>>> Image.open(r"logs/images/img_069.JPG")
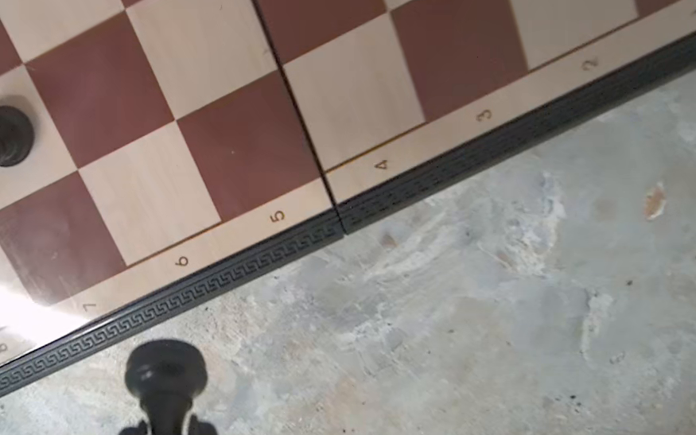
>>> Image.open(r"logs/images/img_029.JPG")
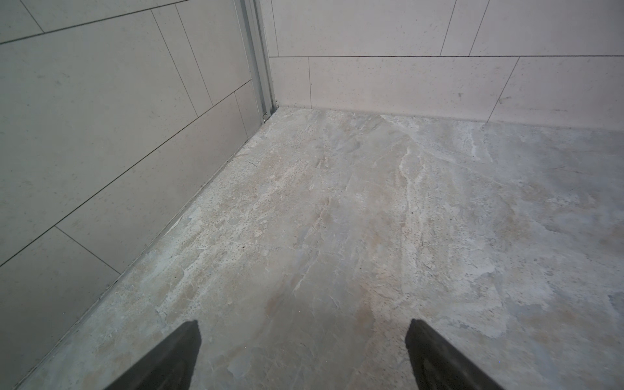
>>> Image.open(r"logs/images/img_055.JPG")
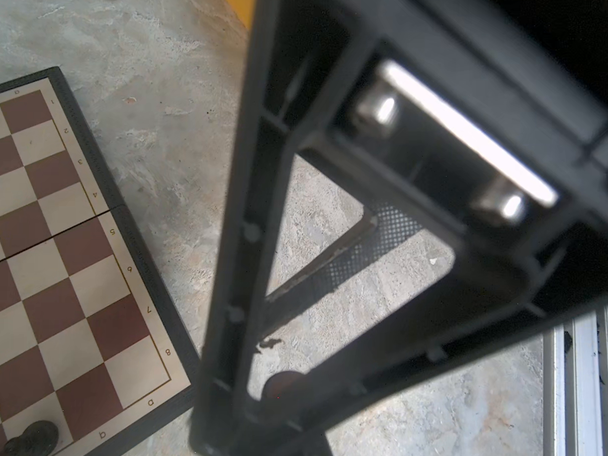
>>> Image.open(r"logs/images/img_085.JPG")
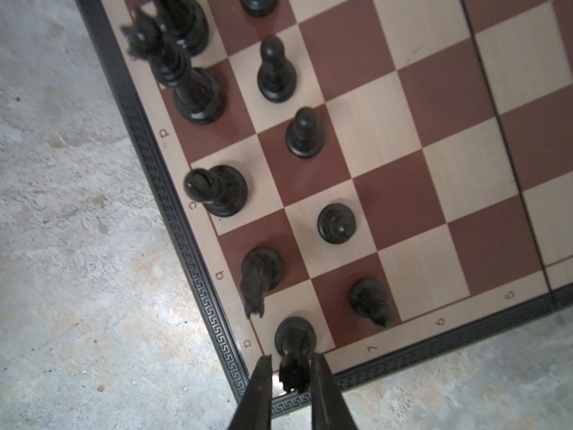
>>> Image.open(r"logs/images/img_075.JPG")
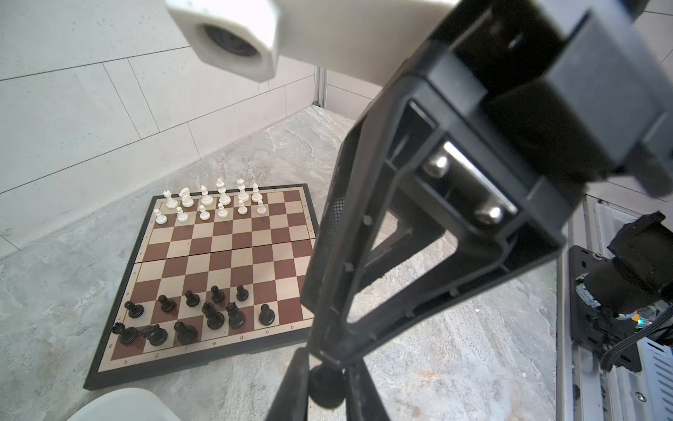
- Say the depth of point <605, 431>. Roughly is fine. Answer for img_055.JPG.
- ~27 centimeters
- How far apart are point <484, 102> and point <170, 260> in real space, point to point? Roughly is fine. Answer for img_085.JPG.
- ~16 centimeters
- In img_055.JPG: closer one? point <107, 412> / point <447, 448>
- Point <107, 412>
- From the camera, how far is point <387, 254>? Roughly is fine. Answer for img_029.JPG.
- ~20 centimeters
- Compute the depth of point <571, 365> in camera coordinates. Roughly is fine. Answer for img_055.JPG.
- ~29 centimeters
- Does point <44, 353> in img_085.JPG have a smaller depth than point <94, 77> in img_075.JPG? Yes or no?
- Yes
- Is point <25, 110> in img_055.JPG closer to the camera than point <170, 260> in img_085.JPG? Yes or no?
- No
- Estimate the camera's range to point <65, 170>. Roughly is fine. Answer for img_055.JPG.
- ~25 centimeters
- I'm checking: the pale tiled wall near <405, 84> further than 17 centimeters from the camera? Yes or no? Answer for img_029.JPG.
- Yes
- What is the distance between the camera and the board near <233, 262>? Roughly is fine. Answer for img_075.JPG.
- ~36 centimeters
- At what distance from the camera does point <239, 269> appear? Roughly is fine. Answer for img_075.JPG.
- ~35 centimeters
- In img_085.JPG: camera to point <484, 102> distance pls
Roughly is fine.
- ~10 centimeters
